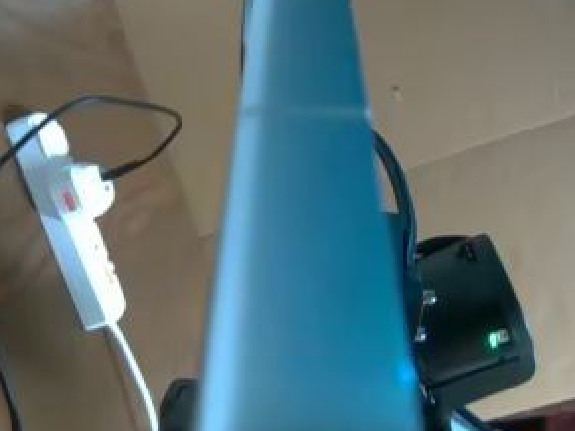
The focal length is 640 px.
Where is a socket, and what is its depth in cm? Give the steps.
Position in the image: (82, 238)
Endpoints: (46, 127), (121, 316)
Size in pixels = √((121 - 46)² + (316 - 127)²) = 203 px
Physical size ≈ 19.3 cm
Depth = focal length · physical size / size in pixels = 640 · 19.3 / 203 = 60.8 cm
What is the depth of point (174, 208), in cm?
97.0
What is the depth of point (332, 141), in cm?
8.2
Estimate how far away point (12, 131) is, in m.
0.578
